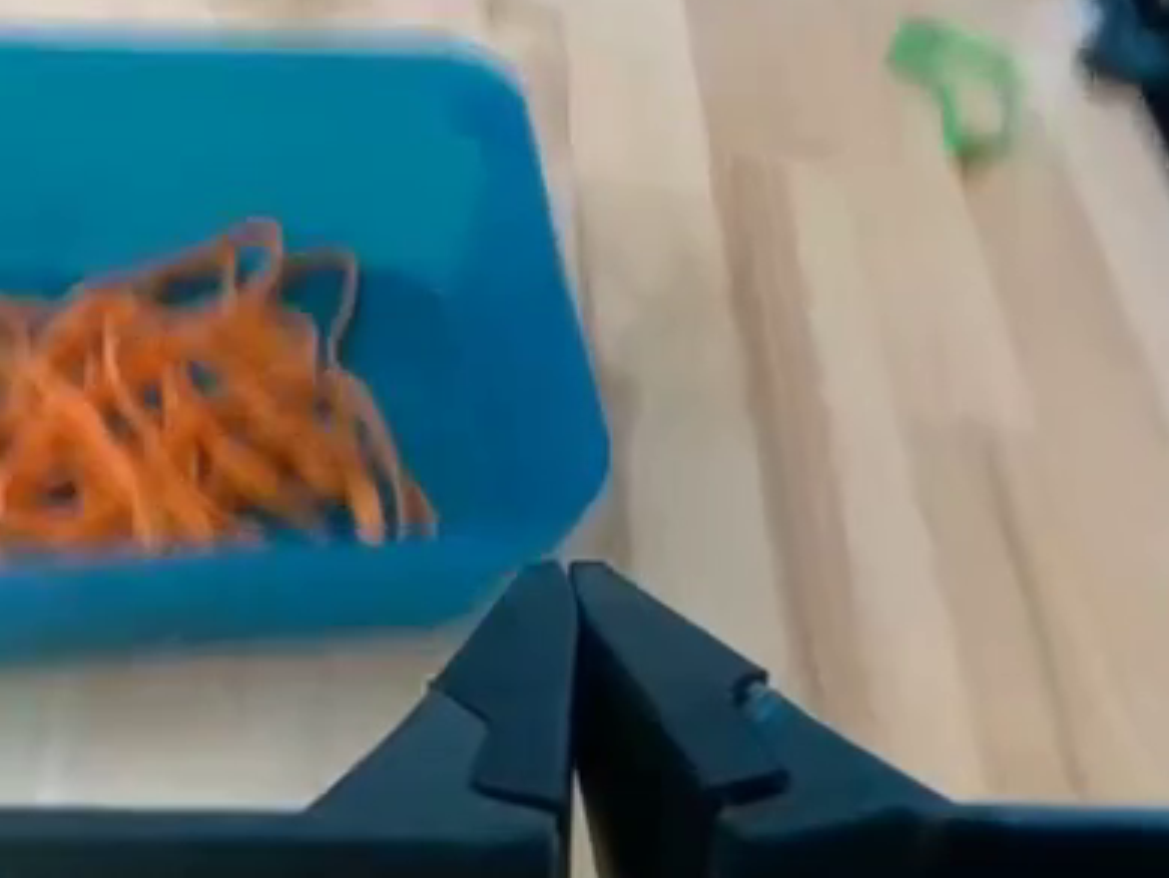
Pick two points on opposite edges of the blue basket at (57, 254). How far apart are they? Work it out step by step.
True span ≈ 13.1 cm
Endpoints: (57, 40), (57, 650)
Span in the image = 650 - 40 = 610 px
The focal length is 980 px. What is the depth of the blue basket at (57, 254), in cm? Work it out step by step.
Depth = focal length × true span / span in the image = 980 × 13.1 / 610 = 21.0 cm
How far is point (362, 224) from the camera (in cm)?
26.3
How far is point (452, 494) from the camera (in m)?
0.242
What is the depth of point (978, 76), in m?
0.372
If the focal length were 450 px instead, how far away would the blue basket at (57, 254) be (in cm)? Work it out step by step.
Depth = focal length × true span / span in the image = 450 × 13.1 / 610 = 9.7 cm
